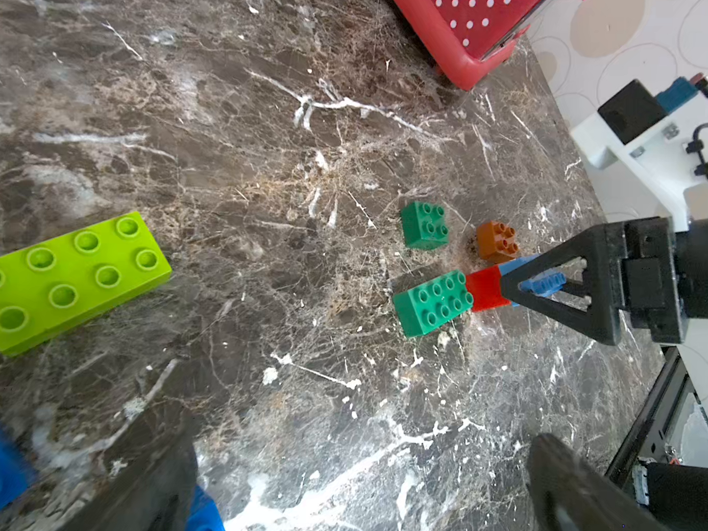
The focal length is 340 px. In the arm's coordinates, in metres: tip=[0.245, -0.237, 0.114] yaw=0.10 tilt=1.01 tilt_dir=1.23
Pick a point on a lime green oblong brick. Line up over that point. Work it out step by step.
Lime green oblong brick: pixel (62, 280)
Where the gripper would land: (241, 435)
Error right in the picture ≈ -0.086 m
Error up in the picture ≈ 0.056 m
Picture right, in the arm's axes = (cos(yaw), sin(yaw)) = (cos(0.10), sin(0.10)) = (0.995, 0.100)
Picture up, in the arm's axes = (-sin(yaw), cos(yaw)) = (-0.100, 0.995)
Move = error right × picture right + error up × picture up = -0.086 × (0.995, 0.100) + 0.056 × (-0.100, 0.995) = (-0.091, 0.047) m
Target = tip + move = (0.245, -0.237) + (-0.091, 0.047) = (0.154, -0.190) m
Length of the move = √((-0.091)² + 0.047²) = 0.102 m
Lined up already (within 0.02 m)? 0.102 ≥ 0.02, so no
